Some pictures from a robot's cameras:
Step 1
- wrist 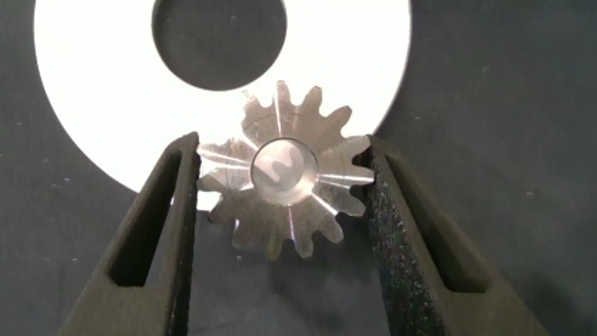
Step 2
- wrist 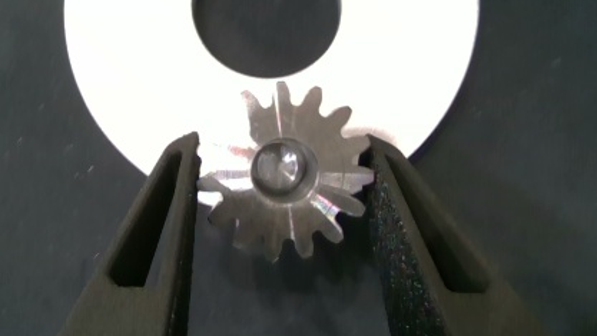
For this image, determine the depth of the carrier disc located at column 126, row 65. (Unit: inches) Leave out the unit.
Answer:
6.0
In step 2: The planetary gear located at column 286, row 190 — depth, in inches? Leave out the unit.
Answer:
4.5
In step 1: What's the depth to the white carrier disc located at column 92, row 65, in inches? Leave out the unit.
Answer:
6.5
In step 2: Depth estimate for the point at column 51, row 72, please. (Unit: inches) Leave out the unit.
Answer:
6.1
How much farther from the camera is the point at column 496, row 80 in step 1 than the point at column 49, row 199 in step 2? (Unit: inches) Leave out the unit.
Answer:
1.2
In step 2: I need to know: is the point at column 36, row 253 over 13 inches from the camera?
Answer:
no
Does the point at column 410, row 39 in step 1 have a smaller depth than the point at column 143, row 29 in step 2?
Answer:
no
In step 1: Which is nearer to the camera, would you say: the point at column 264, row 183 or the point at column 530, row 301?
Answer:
point at column 264, row 183
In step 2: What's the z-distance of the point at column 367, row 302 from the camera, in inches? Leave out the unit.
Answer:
6.6
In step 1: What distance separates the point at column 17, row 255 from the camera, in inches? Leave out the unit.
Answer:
6.6
